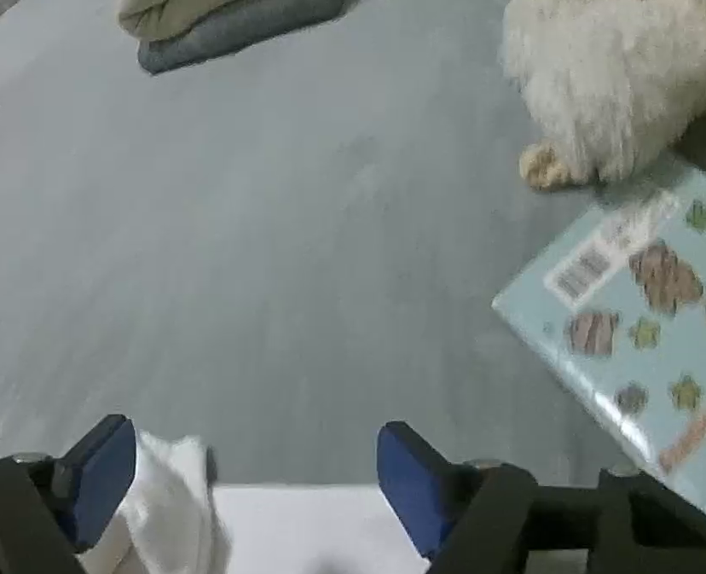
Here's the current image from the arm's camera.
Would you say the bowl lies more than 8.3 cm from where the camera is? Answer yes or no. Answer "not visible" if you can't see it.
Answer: not visible
